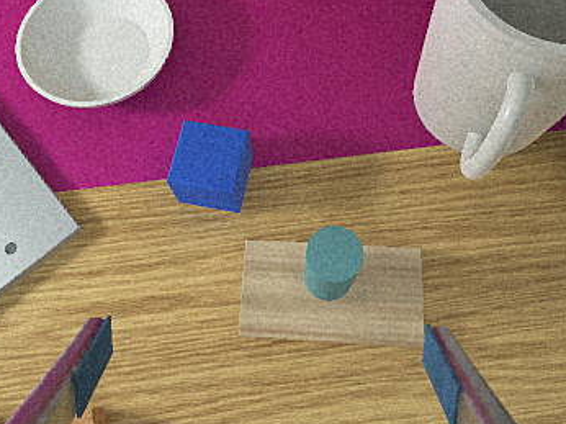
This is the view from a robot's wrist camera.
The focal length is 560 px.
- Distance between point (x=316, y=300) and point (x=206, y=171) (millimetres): 86 mm
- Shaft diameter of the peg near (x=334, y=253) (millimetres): 25 mm
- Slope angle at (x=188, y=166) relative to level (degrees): 0 degrees
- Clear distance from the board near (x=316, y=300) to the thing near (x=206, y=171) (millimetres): 18 mm
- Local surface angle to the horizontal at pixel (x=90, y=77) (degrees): 0 degrees
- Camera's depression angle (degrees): 73 degrees
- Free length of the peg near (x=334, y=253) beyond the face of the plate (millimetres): 52 mm
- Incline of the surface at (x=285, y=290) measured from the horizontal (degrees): 0 degrees
